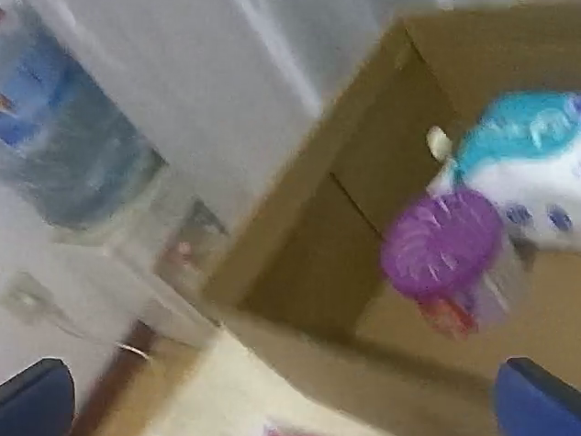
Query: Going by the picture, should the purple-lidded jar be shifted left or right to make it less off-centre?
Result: Left
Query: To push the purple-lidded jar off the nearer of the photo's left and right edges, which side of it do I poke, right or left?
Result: Left
